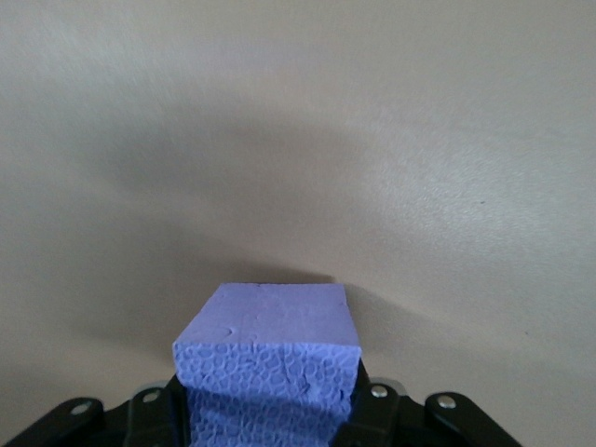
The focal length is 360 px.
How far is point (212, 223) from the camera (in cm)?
17.8
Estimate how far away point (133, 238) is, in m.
0.183
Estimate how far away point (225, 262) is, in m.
0.181
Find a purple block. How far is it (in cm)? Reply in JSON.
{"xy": [267, 356], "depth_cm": 11.2}
